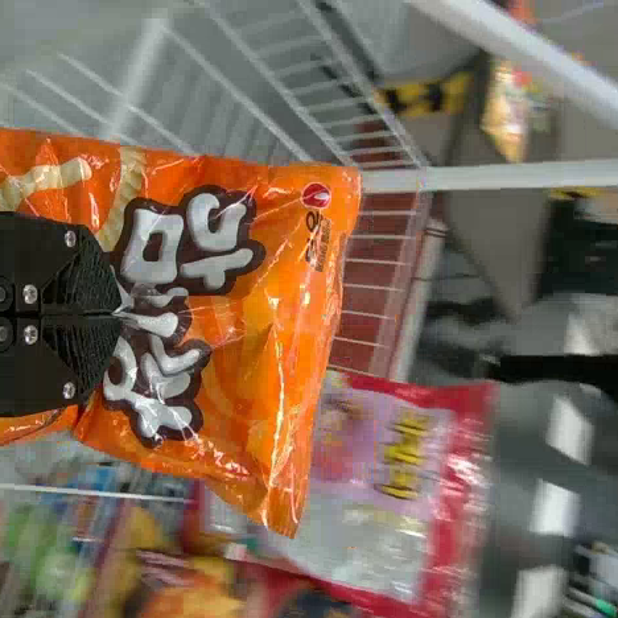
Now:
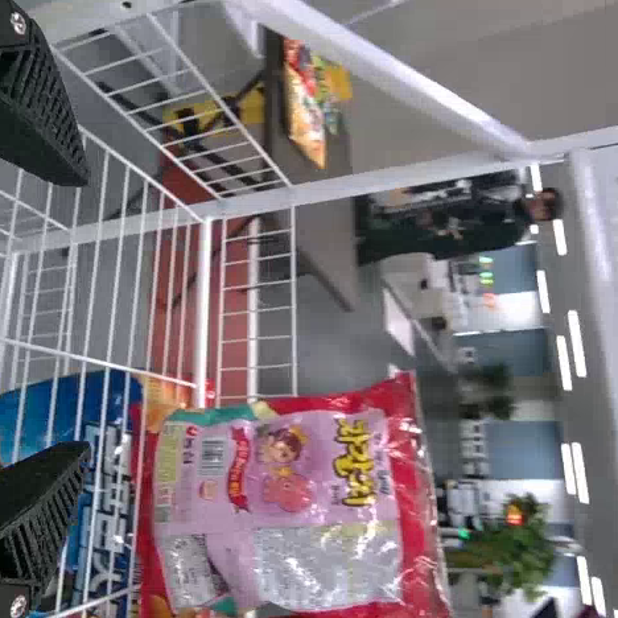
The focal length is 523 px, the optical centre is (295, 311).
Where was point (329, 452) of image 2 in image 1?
[379, 436]
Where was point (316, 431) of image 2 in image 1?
[377, 412]
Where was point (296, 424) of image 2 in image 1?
[357, 400]
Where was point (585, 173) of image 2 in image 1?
out of view
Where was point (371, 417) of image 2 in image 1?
[439, 416]
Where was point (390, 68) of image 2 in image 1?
[526, 47]
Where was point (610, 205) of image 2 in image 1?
out of view
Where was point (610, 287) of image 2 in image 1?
out of view
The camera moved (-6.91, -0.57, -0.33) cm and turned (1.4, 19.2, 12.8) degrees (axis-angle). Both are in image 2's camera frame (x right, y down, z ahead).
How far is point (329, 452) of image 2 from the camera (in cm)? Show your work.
Same point in image 1: (379, 436)
Lens distortion: small
With the camera's turn undone = (379, 436) rotated by (-1.4, -19.2, -12.8) degrees = (231, 447)
Parallax in x = 231 − 329 = -98 px
Pixels from centre = 231 − 295 = -64 px
Depth = (focal length × move right − pixels from centre × move ahead) / parallax = (523 × (-6.91) − (-64) × (-0.33)) / (-98) = (-3613.93 − 21.12) / (-98) = -3635.05 / (-98) = 37.1 cm
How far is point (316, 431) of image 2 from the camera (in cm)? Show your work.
Same point in image 1: (377, 412)
Lens distortion: small
With the camera's turn undone = (377, 412) rotated by (-1.4, -19.2, -12.8) degrees = (224, 424)
Parallax in x = 224 − 316 = -92 px
Pixels from centre = 224 − 295 = -71 px
Depth = (focal length × move right − pixels from centre × move ahead) / parallax = (523 × (-6.91) − (-71) × (-0.33)) / (-92) = (-3613.93 − 23.43) / (-92) = -3637.36 / (-92) = 39.5 cm
